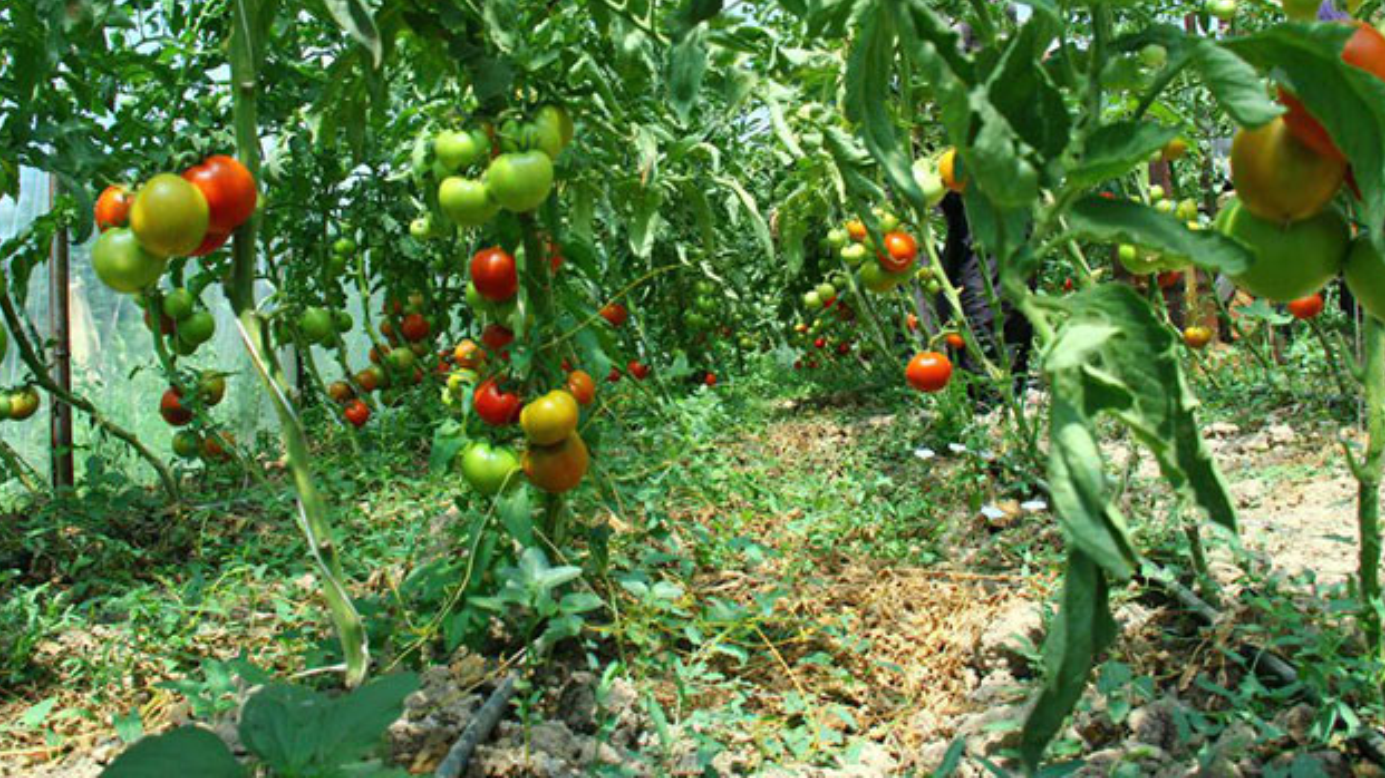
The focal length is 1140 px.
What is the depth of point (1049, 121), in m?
0.569
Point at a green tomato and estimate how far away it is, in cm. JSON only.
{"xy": [1287, 253], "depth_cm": 64.8}
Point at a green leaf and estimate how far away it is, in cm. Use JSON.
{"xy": [1069, 654], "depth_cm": 52.4}
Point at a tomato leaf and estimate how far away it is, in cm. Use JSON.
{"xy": [1339, 103], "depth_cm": 53.7}
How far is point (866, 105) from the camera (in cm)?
67.3
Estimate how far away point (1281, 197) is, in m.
0.625
